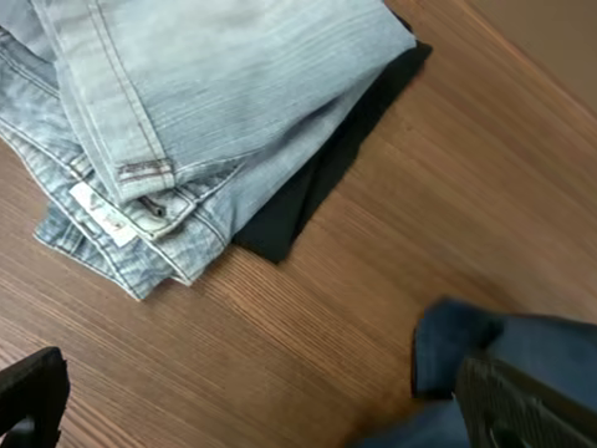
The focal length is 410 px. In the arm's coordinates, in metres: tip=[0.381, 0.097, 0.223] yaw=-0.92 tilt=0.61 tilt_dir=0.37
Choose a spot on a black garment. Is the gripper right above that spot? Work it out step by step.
Black garment: pixel (269, 234)
Going straight down, the gripper lands at: (208, 303)
Error right in the image ~ 0.044 m
Error up in the image ~ 0.054 m
Image right, in the arm's axes = (cos(yaw), sin(yaw)) = (cos(-0.92), sin(-0.92)) = (0.606, -0.796)
Image up, in the arm's axes = (-sin(yaw), cos(yaw)) = (0.796, 0.606)
Move = error right * image right + error up * image up = 0.044 * (0.606, -0.796) + 0.054 * (0.796, 0.606) = (0.070, -0.002) m
Target = tip + move = (0.381, 0.097) + (0.070, -0.002) = (0.451, 0.095) m
Distance to move = sqrt(0.070**2 + (-0.002)**2) = 0.070 m
Lined up (within 0.02 m)? 0.070 >= 0.02, so no
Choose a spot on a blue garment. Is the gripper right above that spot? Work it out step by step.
Blue garment: pixel (559, 349)
Going straight down, the gripper lands at: (208, 303)
Error right in the image ~ 0.266 m
Error up in the image ~ -0.032 m
Image right, in the arm's axes = (cos(yaw), sin(yaw)) = (cos(-0.92), sin(-0.92)) = (0.606, -0.796)
Image up, in the arm's axes = (-sin(yaw), cos(yaw)) = (0.796, 0.606)
Move = error right * image right + error up * image up = 0.266 * (0.606, -0.796) + (-0.032) * (0.796, 0.606) = (0.136, -0.231) m
Target = tip + move = (0.381, 0.097) + (0.136, -0.231) = (0.517, -0.134) m
Distance to move = sqrt(0.136**2 + (-0.231)**2) = 0.268 m
Lined up (within 0.02 m)? 0.268 >= 0.02, so no
